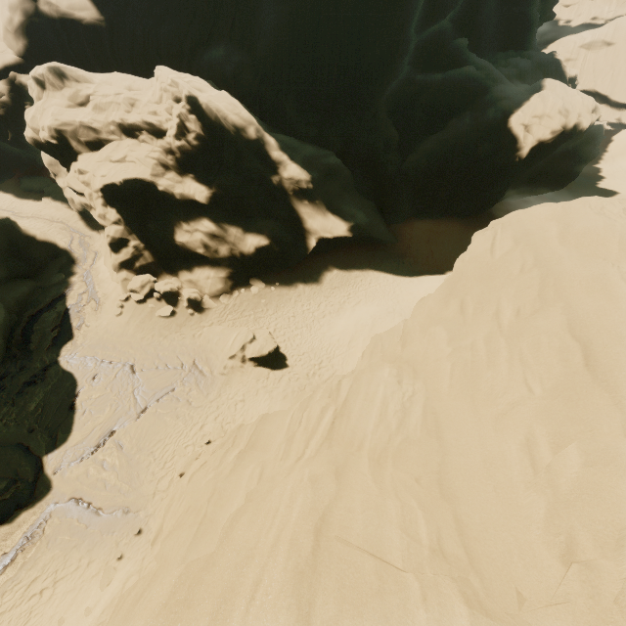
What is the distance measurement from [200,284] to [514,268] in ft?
58.6

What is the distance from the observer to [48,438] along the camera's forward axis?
553 inches

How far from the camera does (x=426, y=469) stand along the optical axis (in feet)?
25.9

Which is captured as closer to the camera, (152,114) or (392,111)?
(152,114)

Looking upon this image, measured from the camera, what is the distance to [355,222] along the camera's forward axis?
26.0m

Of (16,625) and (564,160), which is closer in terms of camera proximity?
(16,625)

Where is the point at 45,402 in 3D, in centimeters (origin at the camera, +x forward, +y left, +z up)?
(1526, 1304, -436)

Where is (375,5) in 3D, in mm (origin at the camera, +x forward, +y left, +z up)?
(24641, -4890, 24217)

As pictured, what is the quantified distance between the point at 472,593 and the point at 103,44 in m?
38.7

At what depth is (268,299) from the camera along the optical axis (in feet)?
74.3

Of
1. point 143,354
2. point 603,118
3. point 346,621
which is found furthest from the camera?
point 603,118

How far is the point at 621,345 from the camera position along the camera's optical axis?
295 inches

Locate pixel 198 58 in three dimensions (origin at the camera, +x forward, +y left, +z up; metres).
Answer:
(27.56, 10.12, 22.44)

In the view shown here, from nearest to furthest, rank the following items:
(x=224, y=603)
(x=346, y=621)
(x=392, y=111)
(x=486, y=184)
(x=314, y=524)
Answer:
1. (x=346, y=621)
2. (x=224, y=603)
3. (x=314, y=524)
4. (x=486, y=184)
5. (x=392, y=111)

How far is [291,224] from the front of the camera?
82.1 feet

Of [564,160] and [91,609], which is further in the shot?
[564,160]

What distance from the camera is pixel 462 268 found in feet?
41.3

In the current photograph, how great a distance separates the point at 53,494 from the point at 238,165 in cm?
2112

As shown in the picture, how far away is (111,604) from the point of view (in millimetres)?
9969

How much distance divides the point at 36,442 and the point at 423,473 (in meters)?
16.2

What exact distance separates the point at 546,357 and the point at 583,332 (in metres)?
1.14

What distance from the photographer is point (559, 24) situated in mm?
56094

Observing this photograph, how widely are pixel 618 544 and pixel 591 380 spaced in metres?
3.68
